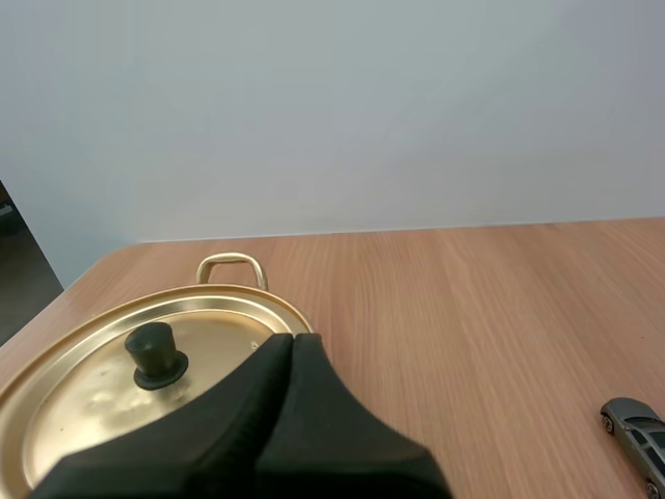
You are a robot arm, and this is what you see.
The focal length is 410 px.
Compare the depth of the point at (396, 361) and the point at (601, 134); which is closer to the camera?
the point at (396, 361)
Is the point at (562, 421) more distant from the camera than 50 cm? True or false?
false
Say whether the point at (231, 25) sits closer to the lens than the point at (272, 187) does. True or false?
true
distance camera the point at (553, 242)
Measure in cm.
44.3 cm
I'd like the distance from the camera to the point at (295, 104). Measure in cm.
43.8 cm
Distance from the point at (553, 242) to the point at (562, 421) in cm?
24.2 cm
